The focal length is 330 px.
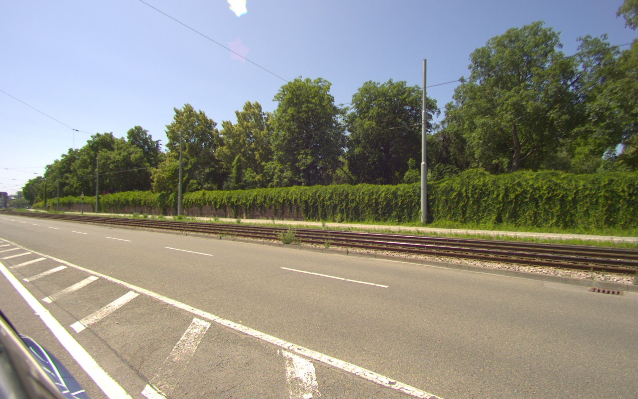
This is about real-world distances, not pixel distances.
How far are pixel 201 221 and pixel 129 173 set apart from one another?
37995 mm

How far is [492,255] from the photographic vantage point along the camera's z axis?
10553 millimetres

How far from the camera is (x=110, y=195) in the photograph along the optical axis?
6074 cm

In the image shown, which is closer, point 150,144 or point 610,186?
point 610,186

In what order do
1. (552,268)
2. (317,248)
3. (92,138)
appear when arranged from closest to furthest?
(552,268)
(317,248)
(92,138)

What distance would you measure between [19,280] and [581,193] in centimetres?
2132

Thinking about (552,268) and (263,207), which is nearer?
(552,268)

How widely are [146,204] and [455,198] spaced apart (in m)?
43.6

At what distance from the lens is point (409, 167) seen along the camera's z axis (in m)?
32.1

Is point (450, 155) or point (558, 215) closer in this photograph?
point (558, 215)

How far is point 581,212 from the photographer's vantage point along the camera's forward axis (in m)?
16.2

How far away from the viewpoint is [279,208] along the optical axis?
30.6 metres

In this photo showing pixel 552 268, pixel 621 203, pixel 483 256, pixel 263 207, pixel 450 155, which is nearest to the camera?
pixel 552 268

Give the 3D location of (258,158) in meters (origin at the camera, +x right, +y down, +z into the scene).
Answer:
(-7.20, -5.05, 42.98)

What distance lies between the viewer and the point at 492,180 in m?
18.9

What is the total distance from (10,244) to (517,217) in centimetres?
2353

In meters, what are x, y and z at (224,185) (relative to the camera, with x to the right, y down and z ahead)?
(-12.15, -1.71, 45.19)

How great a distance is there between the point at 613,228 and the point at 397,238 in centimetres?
982

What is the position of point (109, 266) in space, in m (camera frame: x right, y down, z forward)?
(-5.02, 1.62, 8.13)

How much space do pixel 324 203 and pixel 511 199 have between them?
1315cm

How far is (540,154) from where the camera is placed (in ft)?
92.2

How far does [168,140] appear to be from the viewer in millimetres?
46345

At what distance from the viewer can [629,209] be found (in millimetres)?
15066
